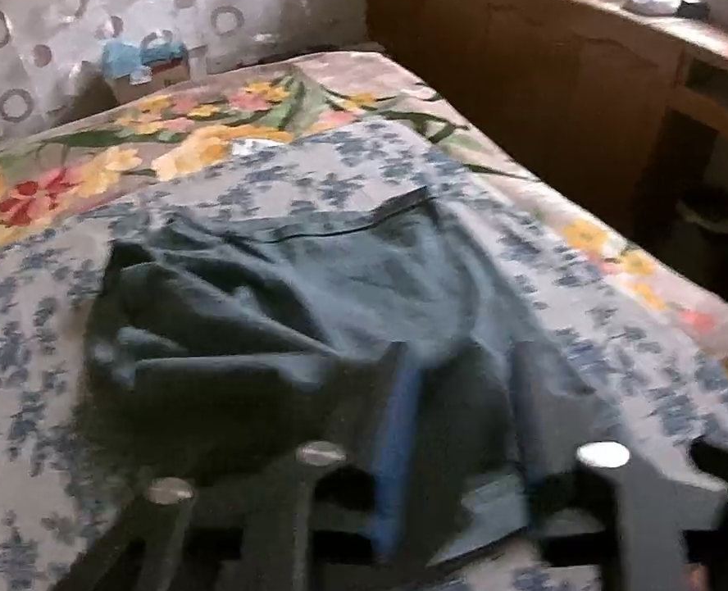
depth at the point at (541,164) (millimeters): 1601
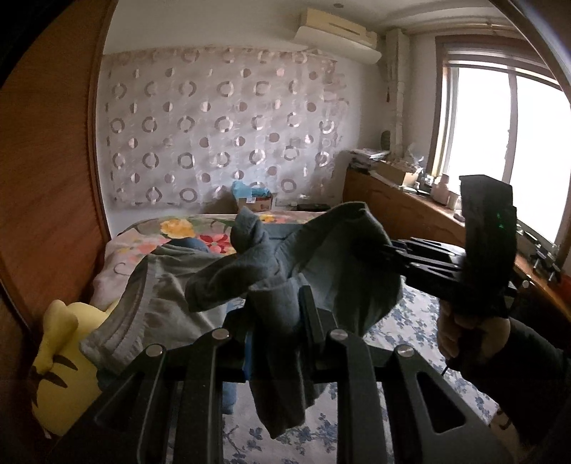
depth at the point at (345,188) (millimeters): 2278
